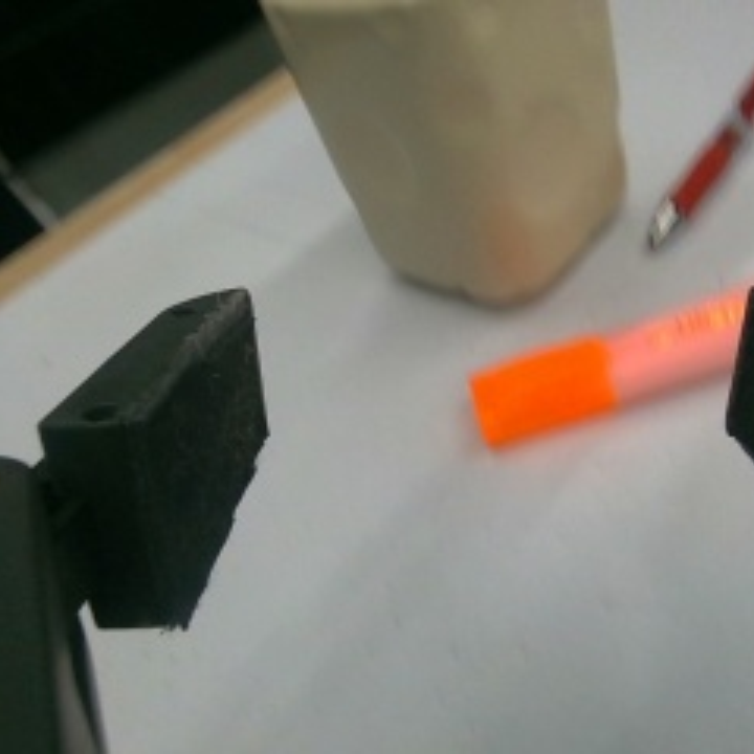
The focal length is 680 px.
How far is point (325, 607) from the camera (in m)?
0.18
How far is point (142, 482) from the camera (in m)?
0.07
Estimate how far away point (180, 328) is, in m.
0.09
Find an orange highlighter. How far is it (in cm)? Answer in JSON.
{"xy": [579, 378], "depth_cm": 19.6}
